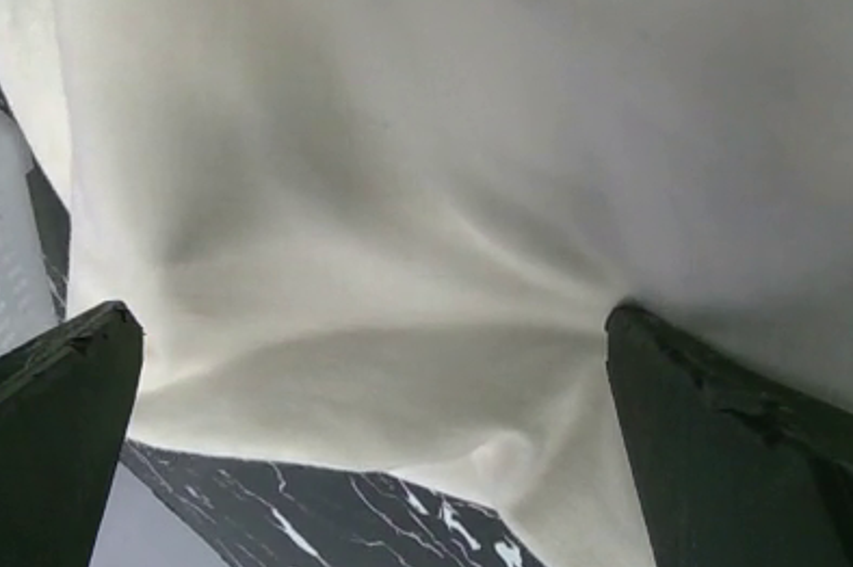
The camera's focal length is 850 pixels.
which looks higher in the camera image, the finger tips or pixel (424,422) the finger tips
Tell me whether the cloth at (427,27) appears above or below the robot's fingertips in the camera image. above
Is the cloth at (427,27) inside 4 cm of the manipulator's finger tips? no
